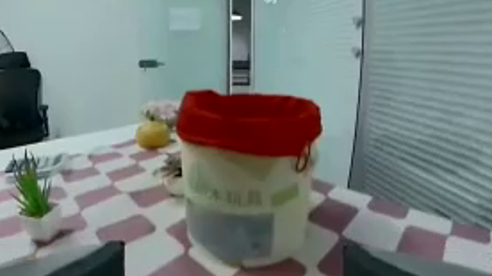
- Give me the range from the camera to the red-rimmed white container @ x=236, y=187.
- Approx. 274 millimeters.
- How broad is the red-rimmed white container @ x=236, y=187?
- Approx. 143 millimeters.
